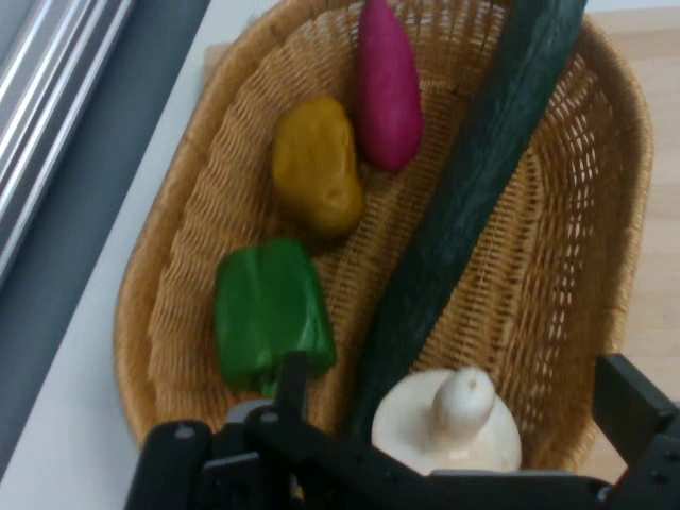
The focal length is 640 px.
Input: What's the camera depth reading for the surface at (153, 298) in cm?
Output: That's 38.2 centimeters.
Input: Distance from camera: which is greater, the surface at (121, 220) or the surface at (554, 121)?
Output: Farther: the surface at (121, 220)
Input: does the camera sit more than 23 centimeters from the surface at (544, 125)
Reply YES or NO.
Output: YES.
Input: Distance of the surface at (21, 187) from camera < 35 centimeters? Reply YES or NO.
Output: NO.
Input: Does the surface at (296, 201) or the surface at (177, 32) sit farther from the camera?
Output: The farther one is the surface at (177, 32).
